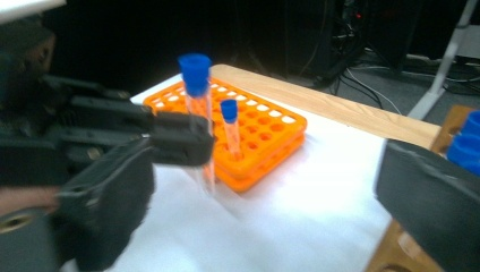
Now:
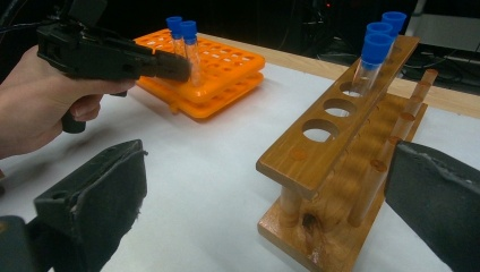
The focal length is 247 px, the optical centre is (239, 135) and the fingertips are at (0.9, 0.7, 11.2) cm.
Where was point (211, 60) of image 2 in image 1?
[248, 121]
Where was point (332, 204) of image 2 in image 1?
out of view
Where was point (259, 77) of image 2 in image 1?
[301, 138]
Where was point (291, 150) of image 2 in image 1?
out of view
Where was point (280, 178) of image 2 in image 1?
out of view
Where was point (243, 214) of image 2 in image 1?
out of view
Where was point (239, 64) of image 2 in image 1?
[279, 128]
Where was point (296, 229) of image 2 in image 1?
out of view
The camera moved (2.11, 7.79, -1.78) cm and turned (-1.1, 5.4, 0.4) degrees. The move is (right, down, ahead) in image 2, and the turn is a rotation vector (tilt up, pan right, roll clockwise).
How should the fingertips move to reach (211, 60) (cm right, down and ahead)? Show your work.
Same point in image 1: (248, 121)
Lens distortion: small
With the camera's turn undone = (248, 121) rotated by (1.1, -5.4, -0.4) degrees = (225, 116)
Shift in y = 116 - 60 = 56 px
Pixels from centre = 116 - 135 = -19 px
Depth = (focal length * move down - pixels from centre * move ahead) / shift = (247 * 7.79 - (-19) * (-1.78)) / 56 = (1924.13 - 33.82) / 56 = 1890.31 / 56 = 33.8 cm
Right of the camera = (x - centre x) * depth / focal length = (211 - 239) * 33.8 / 247 = -3.8 cm
Down from the camera = (y - centre y) * depth / focal length = (60 - 135) * 33.8 / 247 = -10.3 cm
Offset = (right, down, depth) - fingertips = (-3.8, -10.3, 33.8) - (0.9, 0.7, 11.2) = (-4.7, -11.0, 22.6) cm
Between the fingers? no
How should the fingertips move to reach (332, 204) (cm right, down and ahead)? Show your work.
Same point in image 1: out of view, so can't triangulate
Estimated depth: about 19.2 cm
Right of the camera = (x - centre x) * depth / focal length = (332 - 239) * 19.2 / 247 = 7.2 cm
Down from the camera = (y - centre y) * depth / focal length = (204 - 135) * 19.2 / 247 = 5.4 cm
Offset = (right, down, depth) - fingertips = (7.2, 5.4, 19.2) - (0.9, 0.7, 11.2) = (6.3, 4.7, 8.0) cm
Between the fingers? no
